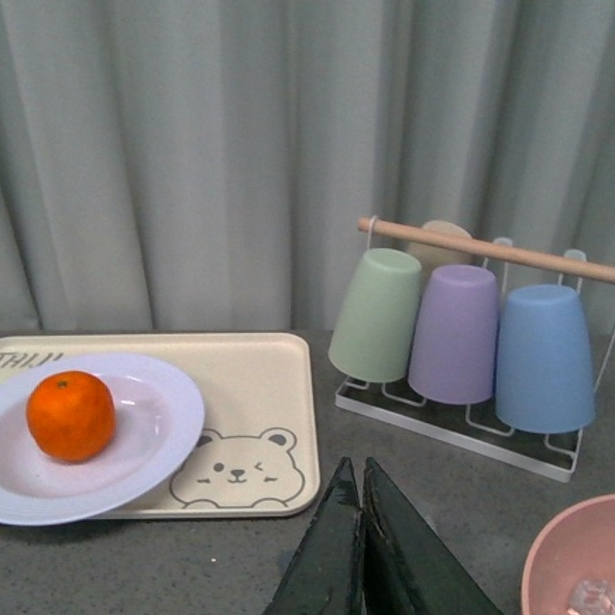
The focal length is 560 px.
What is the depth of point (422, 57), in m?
0.591
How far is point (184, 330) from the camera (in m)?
0.711
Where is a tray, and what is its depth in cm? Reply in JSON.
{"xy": [254, 377], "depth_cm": 62.7}
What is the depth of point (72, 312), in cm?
68.8
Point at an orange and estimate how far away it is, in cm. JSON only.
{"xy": [72, 405], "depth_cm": 47.2}
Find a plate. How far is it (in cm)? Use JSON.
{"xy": [0, 478], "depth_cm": 46.5}
